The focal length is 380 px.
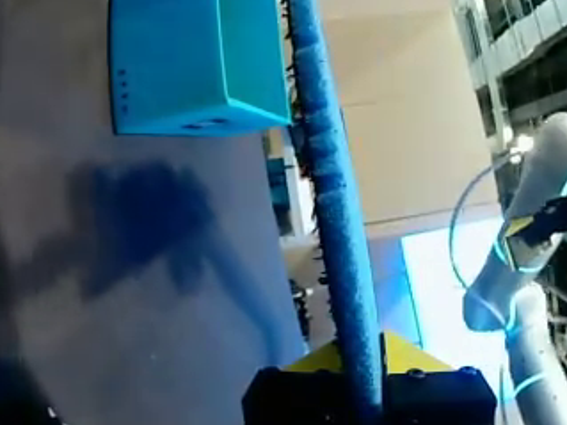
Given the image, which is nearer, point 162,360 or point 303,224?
point 162,360

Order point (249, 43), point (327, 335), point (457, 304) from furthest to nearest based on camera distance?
point (327, 335)
point (457, 304)
point (249, 43)

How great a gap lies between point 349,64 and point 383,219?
3.579ft

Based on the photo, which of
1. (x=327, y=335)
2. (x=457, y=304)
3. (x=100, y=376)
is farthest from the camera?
(x=327, y=335)

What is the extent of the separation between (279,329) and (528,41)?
5.874 metres

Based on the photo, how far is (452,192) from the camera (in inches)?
86.95

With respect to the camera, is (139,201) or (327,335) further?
(327,335)

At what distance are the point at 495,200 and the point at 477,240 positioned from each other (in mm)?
359

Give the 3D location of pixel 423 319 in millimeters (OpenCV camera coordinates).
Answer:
(721, 580, 1843)

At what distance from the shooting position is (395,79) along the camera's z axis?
7.708 ft

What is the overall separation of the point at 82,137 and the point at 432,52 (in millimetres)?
2542

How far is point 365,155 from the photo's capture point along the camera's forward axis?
7.759 feet

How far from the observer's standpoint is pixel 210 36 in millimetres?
342

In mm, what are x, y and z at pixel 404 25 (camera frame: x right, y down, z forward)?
(817, -1347, 2361)

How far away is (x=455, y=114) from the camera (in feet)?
7.332

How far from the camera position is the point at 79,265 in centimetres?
30.7

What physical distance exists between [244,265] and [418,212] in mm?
1770

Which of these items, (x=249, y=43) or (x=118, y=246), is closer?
(x=118, y=246)

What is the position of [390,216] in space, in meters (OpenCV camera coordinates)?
(0.669, 0.025, 2.304)

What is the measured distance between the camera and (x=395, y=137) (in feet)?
7.624

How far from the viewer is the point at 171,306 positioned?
455mm

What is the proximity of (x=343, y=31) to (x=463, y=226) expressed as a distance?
1.601m

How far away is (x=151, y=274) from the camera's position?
0.427m
